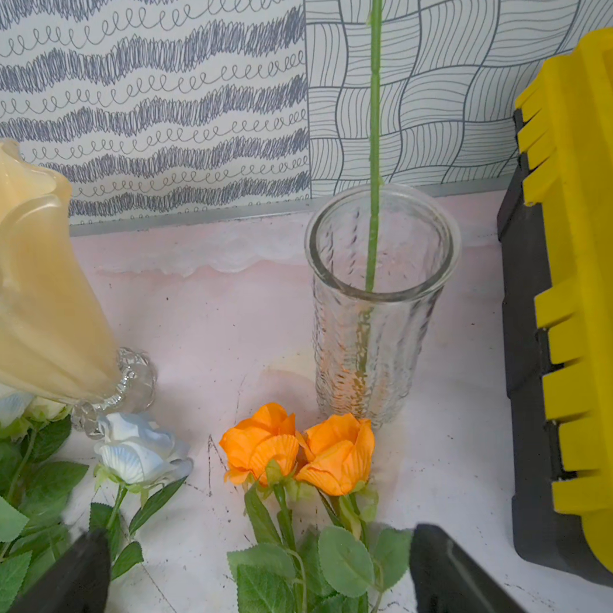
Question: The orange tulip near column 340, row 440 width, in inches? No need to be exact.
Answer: In reality, the orange tulip near column 340, row 440 is 2 in wide.

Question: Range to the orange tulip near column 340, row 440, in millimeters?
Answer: The depth of the orange tulip near column 340, row 440 is 307 mm.

